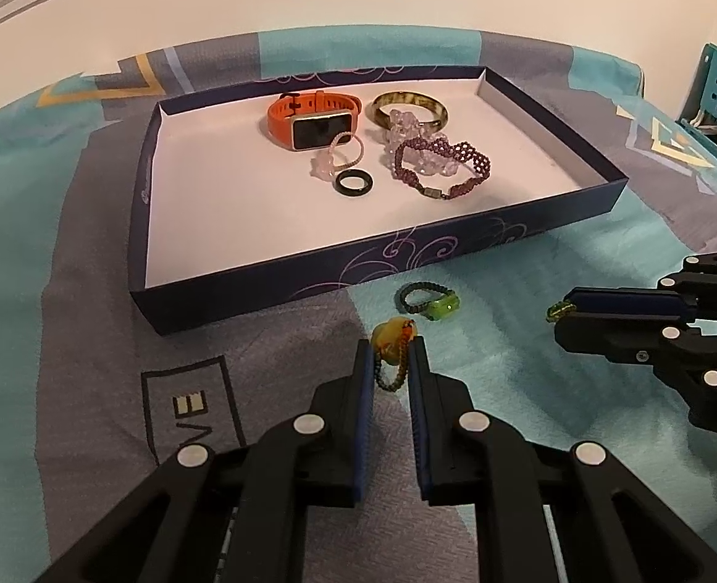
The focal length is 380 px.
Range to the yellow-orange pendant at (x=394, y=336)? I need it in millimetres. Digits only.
127
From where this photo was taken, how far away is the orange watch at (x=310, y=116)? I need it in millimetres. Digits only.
224
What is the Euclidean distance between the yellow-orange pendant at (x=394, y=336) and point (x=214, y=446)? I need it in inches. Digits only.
3.2
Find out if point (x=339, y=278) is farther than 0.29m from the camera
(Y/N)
N.
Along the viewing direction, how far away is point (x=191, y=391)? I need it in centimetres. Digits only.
14.3
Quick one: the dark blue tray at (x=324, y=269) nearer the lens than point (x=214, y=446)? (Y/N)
N.
